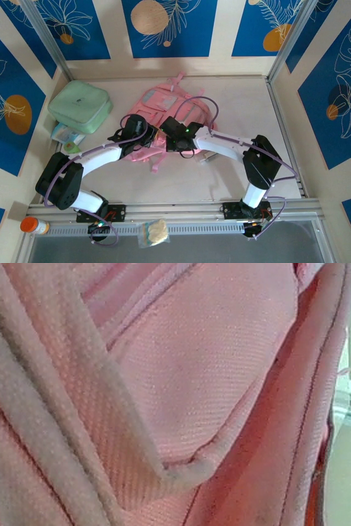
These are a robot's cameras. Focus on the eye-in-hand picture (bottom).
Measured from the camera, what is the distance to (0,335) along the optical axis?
0.210 ft

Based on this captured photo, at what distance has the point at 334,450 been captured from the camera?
828 mm

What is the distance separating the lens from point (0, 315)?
0.063 m

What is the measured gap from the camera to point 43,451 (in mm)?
66

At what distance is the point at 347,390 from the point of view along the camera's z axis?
793 mm

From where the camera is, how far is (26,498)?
0.065m
